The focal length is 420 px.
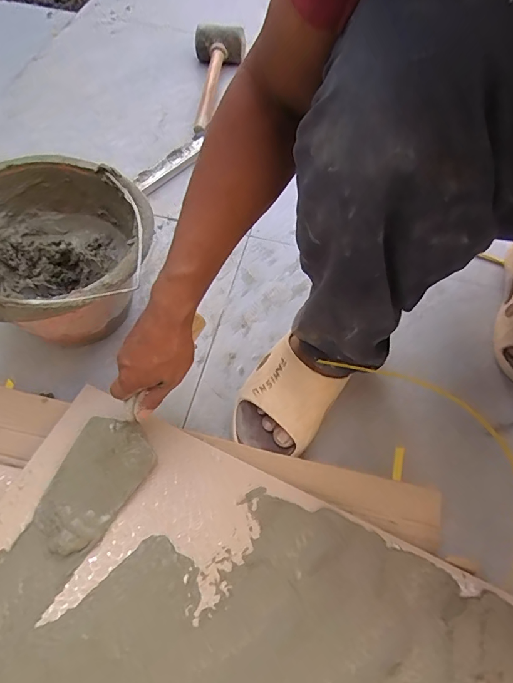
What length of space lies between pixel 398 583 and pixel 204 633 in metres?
0.20

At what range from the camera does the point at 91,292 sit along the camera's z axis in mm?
444

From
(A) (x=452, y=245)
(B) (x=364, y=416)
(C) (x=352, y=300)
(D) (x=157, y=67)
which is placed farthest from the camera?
(D) (x=157, y=67)

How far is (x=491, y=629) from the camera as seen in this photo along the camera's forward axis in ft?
1.36

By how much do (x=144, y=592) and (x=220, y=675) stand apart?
105mm

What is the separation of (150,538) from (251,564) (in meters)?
0.11

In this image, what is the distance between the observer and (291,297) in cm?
64.7

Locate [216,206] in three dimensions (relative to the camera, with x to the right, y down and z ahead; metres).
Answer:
(-0.036, -0.120, 0.370)

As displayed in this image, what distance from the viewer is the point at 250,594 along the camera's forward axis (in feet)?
1.40

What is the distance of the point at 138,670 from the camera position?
390 mm

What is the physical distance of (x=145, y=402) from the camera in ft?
1.45

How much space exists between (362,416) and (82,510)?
0.35 metres

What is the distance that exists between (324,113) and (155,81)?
2.752 ft

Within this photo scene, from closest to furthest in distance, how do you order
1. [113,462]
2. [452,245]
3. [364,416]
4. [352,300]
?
[452,245]
[352,300]
[113,462]
[364,416]

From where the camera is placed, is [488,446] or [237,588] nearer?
[237,588]

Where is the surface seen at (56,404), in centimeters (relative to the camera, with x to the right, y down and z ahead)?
(-25.2, 7.9, 52.3)

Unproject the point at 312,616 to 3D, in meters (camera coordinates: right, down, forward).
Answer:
(0.055, 0.273, 0.414)

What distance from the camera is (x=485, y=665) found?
40.3 centimetres

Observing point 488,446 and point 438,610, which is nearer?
point 438,610

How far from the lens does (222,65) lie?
3.008 feet

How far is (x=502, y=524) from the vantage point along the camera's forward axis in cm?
49.4

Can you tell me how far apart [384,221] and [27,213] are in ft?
1.68

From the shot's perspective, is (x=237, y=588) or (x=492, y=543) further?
(x=492, y=543)
